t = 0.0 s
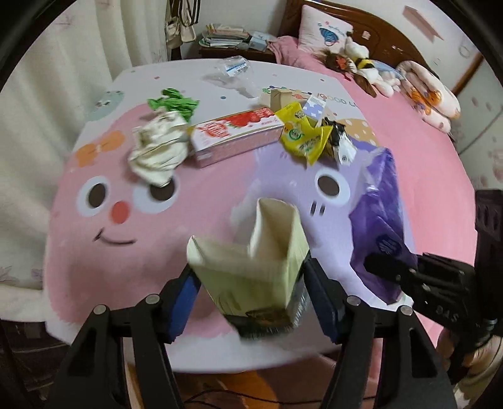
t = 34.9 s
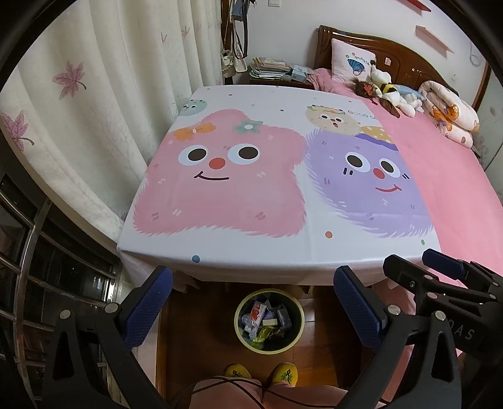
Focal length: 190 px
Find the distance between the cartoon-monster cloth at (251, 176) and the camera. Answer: Approximately 36.2 cm.
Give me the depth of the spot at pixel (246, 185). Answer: 35.0 cm, roughly.
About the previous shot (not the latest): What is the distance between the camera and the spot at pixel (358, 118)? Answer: I'd estimate 38.6 cm.
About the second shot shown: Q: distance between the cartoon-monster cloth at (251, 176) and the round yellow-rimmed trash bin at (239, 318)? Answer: Around 52.0 cm, point to point.
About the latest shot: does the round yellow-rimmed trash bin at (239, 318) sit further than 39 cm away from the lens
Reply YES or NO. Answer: YES.
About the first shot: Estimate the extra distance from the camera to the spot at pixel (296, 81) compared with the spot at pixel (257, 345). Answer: Close to 21.2 cm.
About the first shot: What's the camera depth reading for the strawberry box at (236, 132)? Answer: Around 24.3 cm.
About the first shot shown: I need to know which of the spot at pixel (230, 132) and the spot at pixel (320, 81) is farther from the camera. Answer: The spot at pixel (320, 81) is deeper.
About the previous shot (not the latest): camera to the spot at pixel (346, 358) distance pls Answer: Its depth is about 4.4 cm.
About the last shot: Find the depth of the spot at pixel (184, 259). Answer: Its depth is about 27.9 cm.
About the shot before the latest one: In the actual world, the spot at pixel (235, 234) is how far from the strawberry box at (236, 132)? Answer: Around 13.3 cm.
